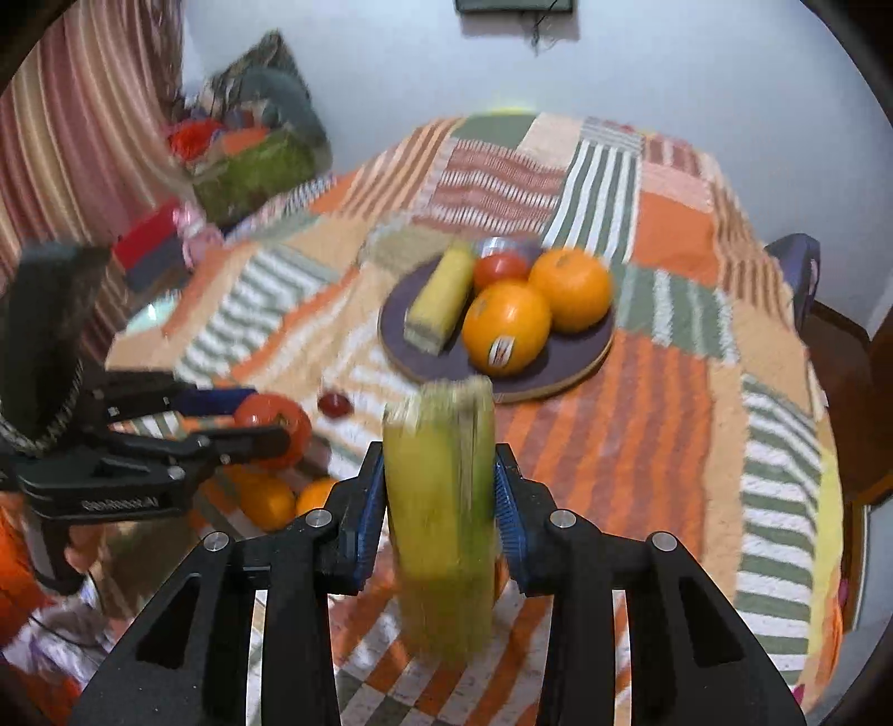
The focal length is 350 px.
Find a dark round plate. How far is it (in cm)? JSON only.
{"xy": [569, 359], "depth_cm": 22.6}
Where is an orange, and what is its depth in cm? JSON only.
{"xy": [507, 324], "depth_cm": 20.6}
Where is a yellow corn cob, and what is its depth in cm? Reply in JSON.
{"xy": [429, 324], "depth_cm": 24.8}
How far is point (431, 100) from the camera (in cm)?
104.7
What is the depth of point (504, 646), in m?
0.12
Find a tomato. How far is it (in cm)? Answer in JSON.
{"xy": [503, 266], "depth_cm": 26.2}
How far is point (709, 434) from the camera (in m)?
0.18
